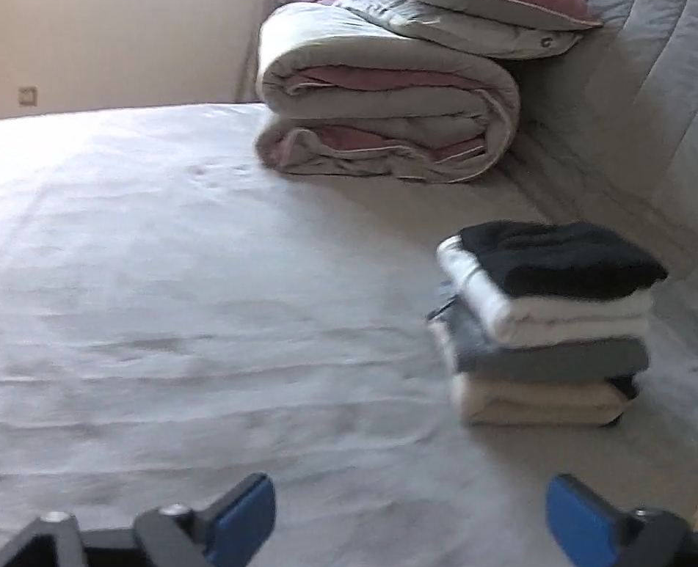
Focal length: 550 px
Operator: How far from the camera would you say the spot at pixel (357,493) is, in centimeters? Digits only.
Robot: 42.7
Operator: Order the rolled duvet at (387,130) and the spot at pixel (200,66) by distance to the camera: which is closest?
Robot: rolled duvet at (387,130)
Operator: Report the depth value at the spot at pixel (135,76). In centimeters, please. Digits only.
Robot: 215.3
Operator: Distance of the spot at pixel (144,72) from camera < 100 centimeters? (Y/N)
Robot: N.
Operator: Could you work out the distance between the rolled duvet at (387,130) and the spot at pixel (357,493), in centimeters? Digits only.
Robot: 74.8
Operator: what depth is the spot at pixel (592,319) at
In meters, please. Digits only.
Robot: 0.465
